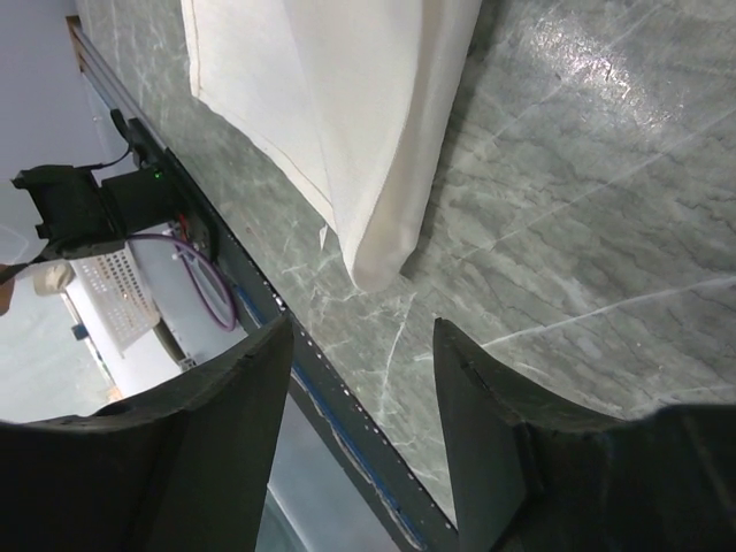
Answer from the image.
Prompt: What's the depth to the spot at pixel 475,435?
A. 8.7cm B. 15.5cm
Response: A.

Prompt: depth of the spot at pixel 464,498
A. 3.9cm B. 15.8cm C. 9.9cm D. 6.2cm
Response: C.

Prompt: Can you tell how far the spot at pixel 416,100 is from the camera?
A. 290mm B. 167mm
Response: B.

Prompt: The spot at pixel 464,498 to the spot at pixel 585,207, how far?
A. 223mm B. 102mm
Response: B.

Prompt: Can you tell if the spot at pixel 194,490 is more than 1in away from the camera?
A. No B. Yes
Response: B.

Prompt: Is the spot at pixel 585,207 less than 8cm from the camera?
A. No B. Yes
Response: A.

